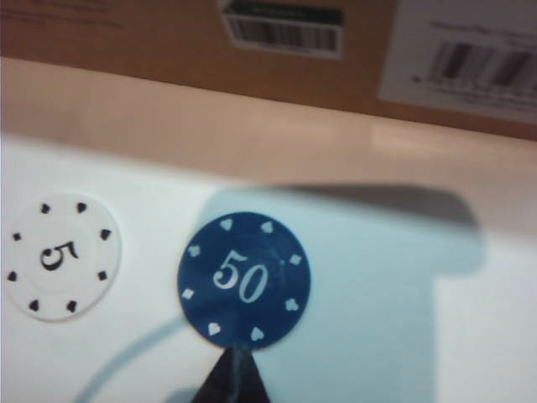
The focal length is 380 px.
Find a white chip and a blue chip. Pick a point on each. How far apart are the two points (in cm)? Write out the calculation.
White chip: pixel (62, 247), depth ≈ 11.9 cm
Blue chip: pixel (243, 279), depth ≈ 10.9 cm
Difference across the image ≈ 5.7 cm
Depth difference = 11.9 - 10.9 = 1.0 cm
Total distance = √(difference across the image² + depth difference²) = √(5.7² + 1.0²) = 5.8 cm
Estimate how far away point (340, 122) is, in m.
0.12
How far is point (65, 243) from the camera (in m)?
0.12
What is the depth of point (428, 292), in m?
0.10
